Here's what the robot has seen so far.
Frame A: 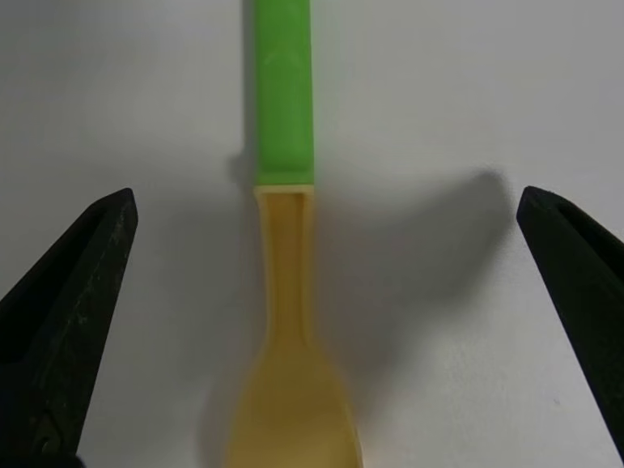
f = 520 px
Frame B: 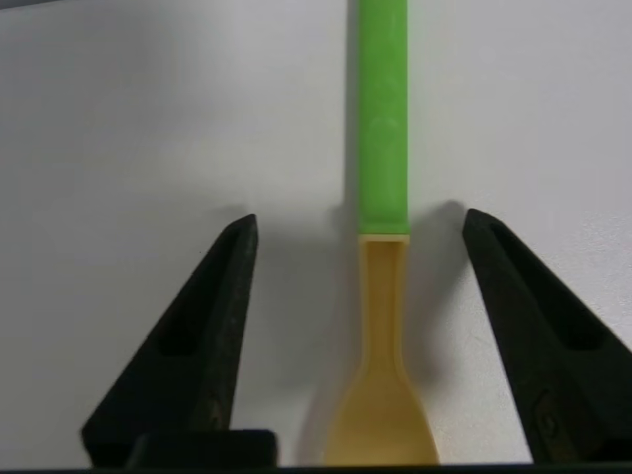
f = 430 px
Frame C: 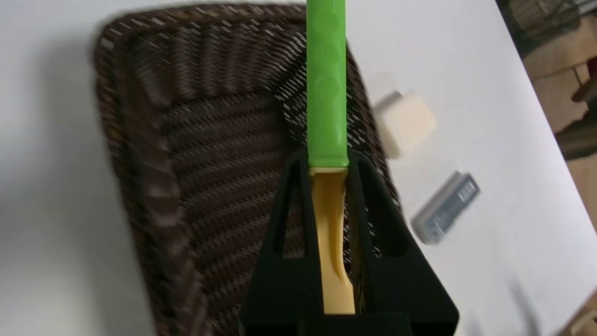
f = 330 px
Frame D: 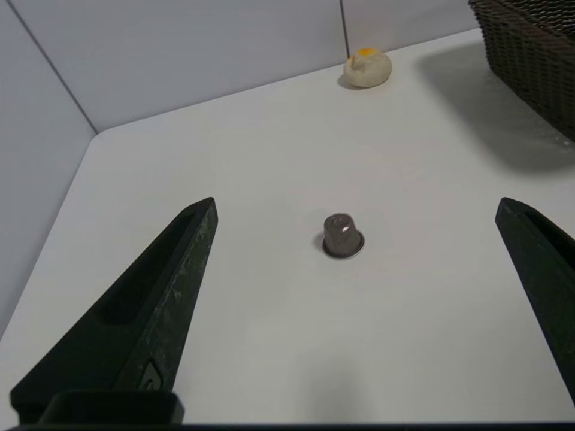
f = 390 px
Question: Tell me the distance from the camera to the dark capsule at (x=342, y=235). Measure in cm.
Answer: The camera is 30.6 centimeters from the dark capsule at (x=342, y=235).

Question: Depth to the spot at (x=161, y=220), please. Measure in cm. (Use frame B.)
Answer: Somewhere near 13.2 centimeters.

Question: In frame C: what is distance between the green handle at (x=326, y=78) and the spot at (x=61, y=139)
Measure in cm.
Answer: 26.8 centimeters

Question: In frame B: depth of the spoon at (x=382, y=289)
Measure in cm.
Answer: I'd estimate 11.8 centimeters.

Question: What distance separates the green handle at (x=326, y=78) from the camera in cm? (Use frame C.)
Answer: 11.7 centimeters, roughly.

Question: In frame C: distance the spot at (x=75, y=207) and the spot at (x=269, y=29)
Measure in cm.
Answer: Roughly 22.7 centimeters.

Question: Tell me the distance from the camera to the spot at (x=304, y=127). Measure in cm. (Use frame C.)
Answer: The spot at (x=304, y=127) sits about 36.2 centimeters away.

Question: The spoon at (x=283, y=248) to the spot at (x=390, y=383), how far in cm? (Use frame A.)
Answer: roughly 4.9 centimeters

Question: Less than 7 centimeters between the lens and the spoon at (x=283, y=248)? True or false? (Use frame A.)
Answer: false

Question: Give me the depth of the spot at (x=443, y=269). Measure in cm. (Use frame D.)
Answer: The camera is 28.4 centimeters from the spot at (x=443, y=269).

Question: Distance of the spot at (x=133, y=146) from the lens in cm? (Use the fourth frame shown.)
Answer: It's about 54.5 centimeters away.

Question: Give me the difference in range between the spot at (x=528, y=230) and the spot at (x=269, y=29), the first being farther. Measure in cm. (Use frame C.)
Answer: By about 26.3 centimeters.

